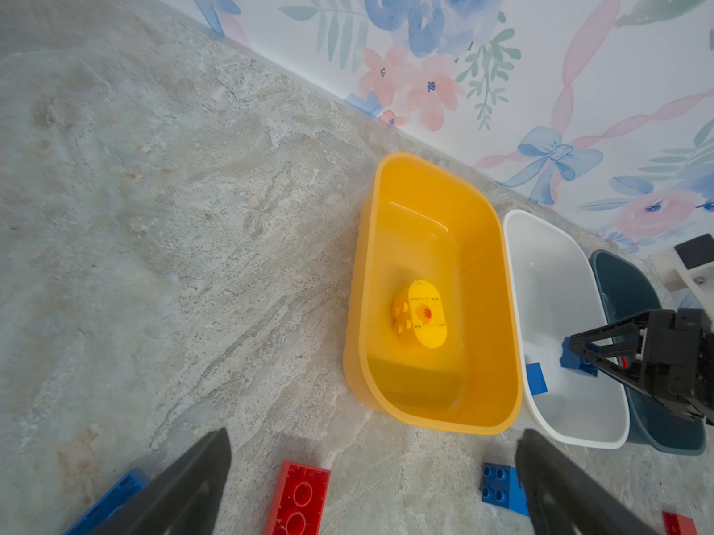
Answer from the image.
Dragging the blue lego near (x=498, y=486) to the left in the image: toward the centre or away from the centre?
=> toward the centre
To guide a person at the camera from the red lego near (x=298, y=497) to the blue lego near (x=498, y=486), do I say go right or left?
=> right
